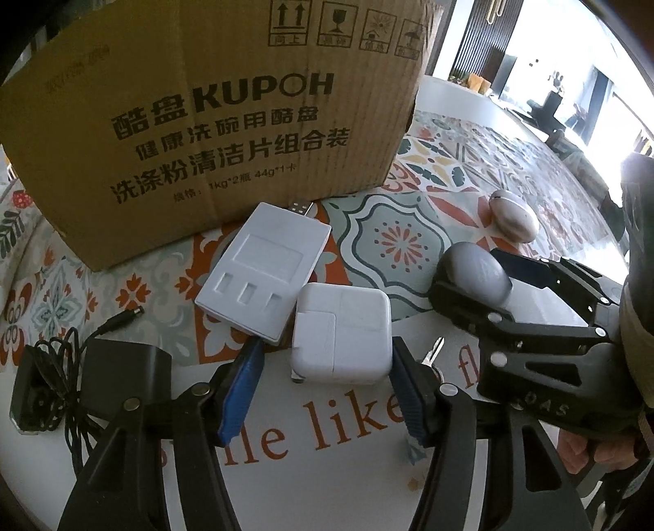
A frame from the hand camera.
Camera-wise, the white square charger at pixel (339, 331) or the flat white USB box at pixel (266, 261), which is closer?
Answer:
the white square charger
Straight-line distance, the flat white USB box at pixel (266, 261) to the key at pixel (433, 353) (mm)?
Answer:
around 106 mm
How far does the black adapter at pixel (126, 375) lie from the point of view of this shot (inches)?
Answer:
around 3.2 in
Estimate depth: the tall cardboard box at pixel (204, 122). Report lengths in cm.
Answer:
around 9.0 cm
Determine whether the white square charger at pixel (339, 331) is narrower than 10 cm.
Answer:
yep
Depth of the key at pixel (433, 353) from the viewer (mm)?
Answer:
around 130 mm
